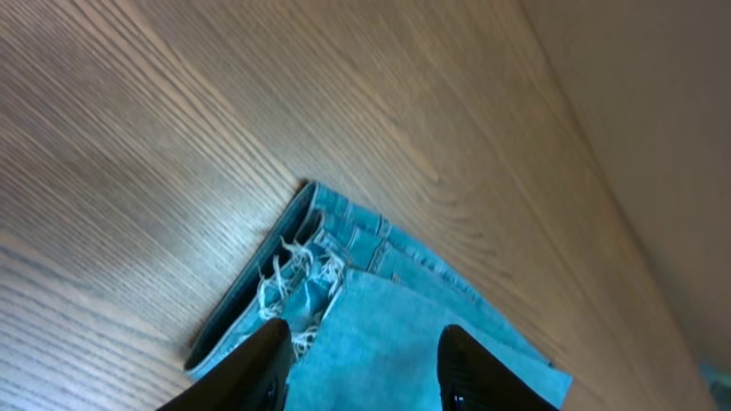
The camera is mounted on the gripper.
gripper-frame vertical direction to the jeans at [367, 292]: down
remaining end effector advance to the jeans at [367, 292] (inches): 7.0
